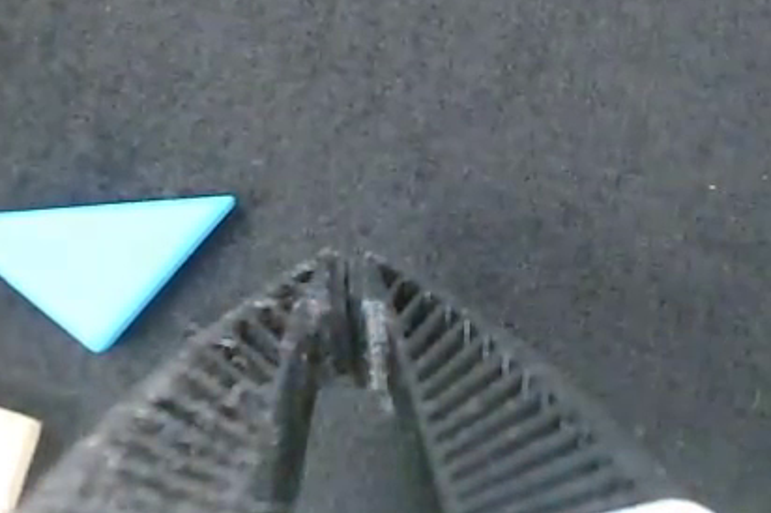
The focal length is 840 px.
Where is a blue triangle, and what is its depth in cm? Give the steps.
Pixel: (100, 257)
Edges: (86, 204), (98, 353)
Size in pixels = √((98 - 86)² + (353 - 204)²) = 149 px
Physical size ≈ 2.5 cm
Distance = focal length × physical size / size in pixels = 840 × 2.5 / 149 = 14.1 cm
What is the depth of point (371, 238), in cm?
15.8
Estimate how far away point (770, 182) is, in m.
0.17
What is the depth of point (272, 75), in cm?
15.9
